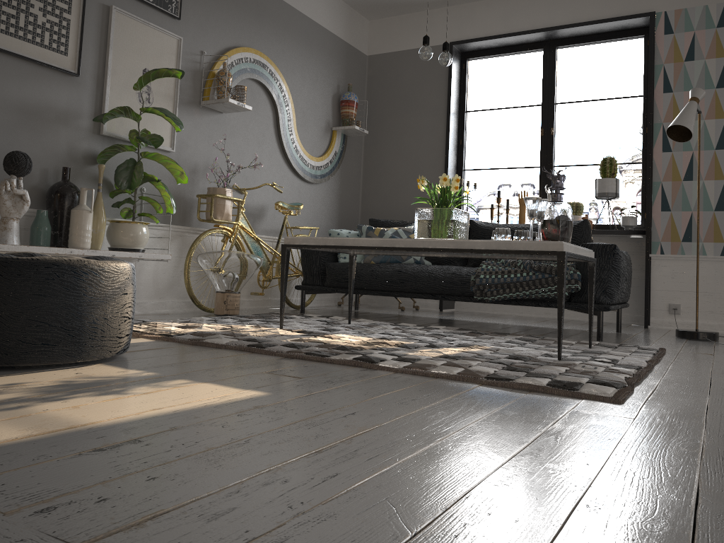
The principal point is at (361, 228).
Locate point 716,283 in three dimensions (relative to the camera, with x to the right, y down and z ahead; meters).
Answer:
(2.75, 0.42, 4.86)

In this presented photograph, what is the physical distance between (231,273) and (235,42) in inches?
75.3

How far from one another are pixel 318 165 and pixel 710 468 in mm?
4811

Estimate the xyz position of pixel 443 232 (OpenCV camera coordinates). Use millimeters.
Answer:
(410, 21, 3139)

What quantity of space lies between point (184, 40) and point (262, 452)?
3.81 m

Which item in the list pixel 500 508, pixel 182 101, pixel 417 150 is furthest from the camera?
pixel 417 150

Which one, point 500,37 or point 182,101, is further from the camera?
point 500,37

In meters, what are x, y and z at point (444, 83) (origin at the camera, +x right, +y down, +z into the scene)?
(0.81, -1.43, 6.15)

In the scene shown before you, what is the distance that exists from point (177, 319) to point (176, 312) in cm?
73

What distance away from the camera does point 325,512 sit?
889 mm

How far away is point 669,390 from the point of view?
6.82 ft

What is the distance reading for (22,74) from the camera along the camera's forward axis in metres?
3.37

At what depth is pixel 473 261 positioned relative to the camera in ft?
15.3

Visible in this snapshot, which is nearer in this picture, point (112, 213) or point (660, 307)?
point (112, 213)

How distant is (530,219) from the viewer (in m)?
2.98

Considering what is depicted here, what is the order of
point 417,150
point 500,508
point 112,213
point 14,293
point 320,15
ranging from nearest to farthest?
point 500,508 < point 14,293 < point 112,213 < point 320,15 < point 417,150

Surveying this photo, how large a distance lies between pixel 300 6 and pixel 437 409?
473cm

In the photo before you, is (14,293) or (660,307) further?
(660,307)

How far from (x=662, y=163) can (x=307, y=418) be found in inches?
181

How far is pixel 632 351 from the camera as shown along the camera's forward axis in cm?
309

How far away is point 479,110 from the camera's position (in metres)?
6.18

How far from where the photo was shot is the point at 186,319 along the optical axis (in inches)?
142

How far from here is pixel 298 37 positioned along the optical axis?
5.55 metres
